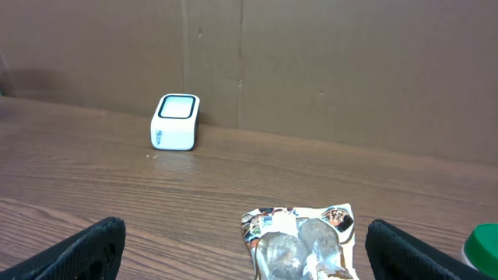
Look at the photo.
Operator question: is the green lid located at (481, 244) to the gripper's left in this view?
no
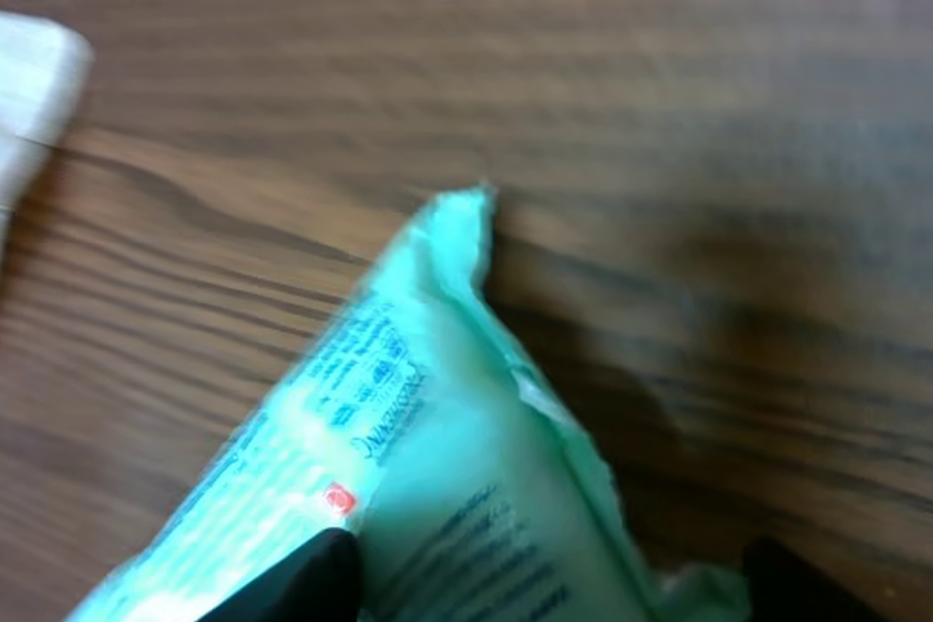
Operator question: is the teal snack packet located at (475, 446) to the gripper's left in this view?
yes
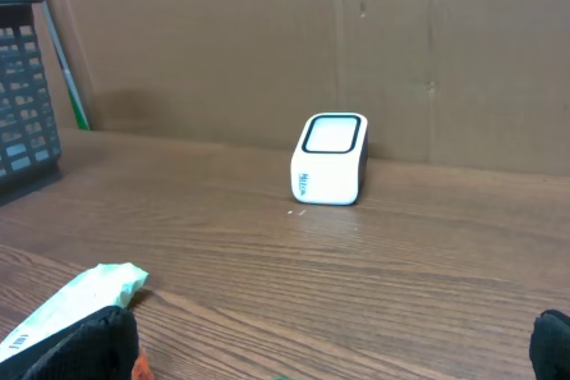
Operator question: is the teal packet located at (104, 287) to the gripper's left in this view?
yes
